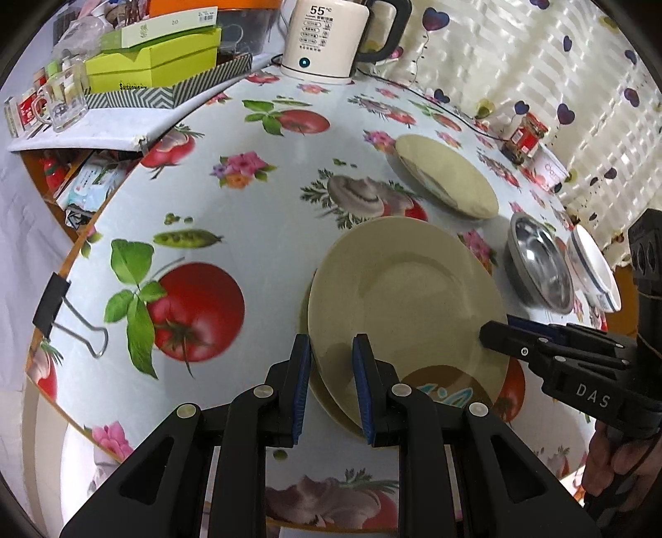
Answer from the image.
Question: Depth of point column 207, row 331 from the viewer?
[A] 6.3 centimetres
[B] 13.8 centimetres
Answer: B

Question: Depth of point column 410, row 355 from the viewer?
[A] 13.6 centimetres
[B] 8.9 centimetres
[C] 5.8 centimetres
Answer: A

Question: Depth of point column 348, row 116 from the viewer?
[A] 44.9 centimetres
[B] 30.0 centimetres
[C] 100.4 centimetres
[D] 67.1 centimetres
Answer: B

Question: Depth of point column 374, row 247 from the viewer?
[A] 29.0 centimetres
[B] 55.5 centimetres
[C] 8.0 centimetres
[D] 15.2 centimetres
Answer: D

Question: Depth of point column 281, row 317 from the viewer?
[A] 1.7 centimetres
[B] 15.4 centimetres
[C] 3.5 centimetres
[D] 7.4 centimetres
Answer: B

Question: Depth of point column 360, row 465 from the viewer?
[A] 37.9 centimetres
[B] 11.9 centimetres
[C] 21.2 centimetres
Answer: B

